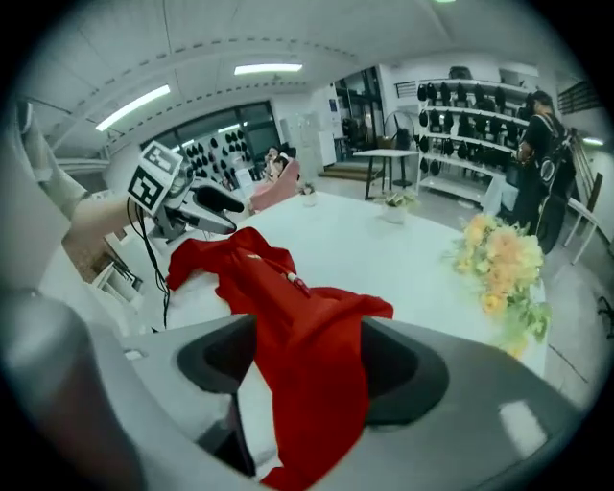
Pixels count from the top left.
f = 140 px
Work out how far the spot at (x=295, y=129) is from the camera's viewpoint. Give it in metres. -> 3.18 m
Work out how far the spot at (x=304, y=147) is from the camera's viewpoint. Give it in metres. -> 3.51 m
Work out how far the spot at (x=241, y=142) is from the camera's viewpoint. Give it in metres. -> 3.20 m
